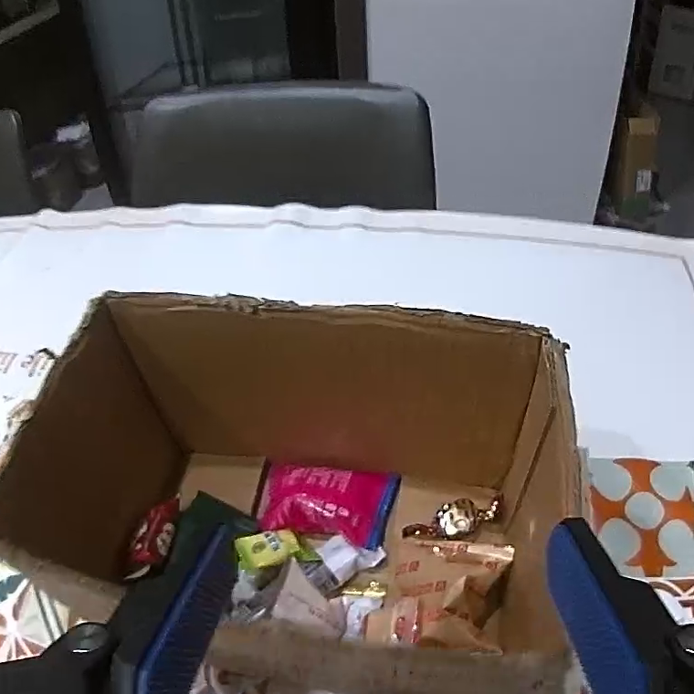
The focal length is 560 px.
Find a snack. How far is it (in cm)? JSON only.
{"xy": [314, 500], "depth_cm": 31.9}
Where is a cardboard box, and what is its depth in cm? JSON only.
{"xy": [166, 393], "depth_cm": 31.9}
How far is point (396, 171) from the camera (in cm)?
59.4
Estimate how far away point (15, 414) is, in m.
0.41
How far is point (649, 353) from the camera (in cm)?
44.2
